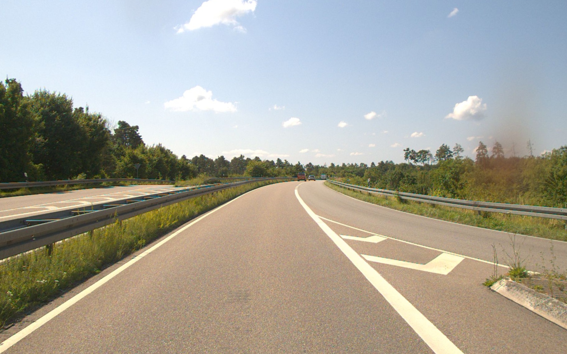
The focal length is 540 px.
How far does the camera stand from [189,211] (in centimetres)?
1896

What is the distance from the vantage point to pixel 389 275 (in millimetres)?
8082

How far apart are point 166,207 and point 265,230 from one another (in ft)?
12.7

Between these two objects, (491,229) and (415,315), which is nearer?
(415,315)

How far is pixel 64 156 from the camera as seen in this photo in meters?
50.8

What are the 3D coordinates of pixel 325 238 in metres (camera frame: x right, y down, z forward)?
(1.00, 1.38, 12.80)

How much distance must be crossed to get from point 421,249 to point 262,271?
414 centimetres

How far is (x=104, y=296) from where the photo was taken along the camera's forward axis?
6548 mm

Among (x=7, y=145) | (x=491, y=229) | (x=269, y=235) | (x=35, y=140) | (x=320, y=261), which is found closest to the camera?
(x=320, y=261)

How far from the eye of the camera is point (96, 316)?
5614 mm

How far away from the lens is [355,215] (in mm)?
20760

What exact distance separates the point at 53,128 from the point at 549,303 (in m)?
48.7

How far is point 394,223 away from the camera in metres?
17.5

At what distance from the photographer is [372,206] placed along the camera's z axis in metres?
26.7

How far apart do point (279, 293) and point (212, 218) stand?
438 inches

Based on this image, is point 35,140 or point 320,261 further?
point 35,140

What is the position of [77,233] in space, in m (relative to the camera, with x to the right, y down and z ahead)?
(-3.28, 0.87, 8.52)

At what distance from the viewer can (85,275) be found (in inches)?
301

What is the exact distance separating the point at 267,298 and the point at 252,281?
1.04 m

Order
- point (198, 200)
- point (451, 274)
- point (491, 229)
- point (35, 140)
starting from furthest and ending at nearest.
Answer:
point (35, 140)
point (198, 200)
point (491, 229)
point (451, 274)

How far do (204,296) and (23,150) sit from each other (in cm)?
3872

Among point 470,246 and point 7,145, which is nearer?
point 470,246

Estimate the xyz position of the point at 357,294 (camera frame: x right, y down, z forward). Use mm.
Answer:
(925, 1407, 6759)
